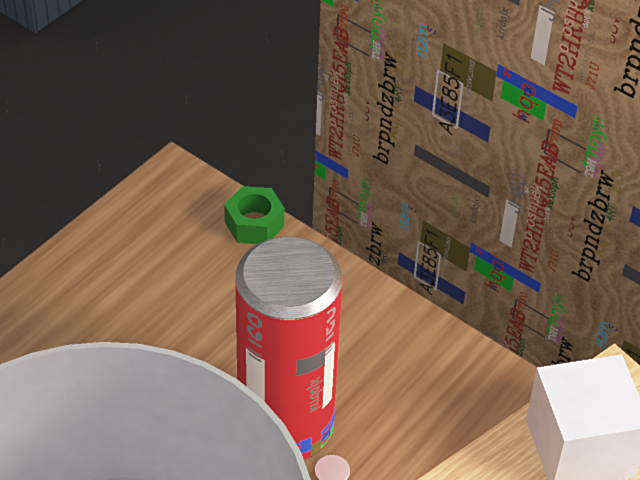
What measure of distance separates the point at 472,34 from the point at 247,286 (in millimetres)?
336

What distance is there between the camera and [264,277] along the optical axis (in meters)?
0.77

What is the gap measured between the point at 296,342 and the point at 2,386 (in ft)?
0.47

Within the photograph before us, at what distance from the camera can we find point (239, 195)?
968 millimetres

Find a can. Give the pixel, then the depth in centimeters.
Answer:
(291,334), 77.0 centimeters

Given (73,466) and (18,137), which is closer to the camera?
(73,466)

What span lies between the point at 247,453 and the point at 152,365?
65mm

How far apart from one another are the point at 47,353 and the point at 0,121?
1163 mm

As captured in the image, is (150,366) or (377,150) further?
(377,150)

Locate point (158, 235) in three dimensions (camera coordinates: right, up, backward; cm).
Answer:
(-9.9, 0.3, -96.7)

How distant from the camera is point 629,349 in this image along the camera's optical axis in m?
1.12

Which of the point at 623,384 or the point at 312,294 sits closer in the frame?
the point at 312,294

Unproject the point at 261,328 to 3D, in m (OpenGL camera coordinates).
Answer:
(-0.029, -0.043, -0.772)

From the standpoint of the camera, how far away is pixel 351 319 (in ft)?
3.04

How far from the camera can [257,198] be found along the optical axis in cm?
97.2

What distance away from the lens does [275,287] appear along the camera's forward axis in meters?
0.77

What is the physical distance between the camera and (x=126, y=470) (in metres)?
0.84

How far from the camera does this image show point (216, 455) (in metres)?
0.81
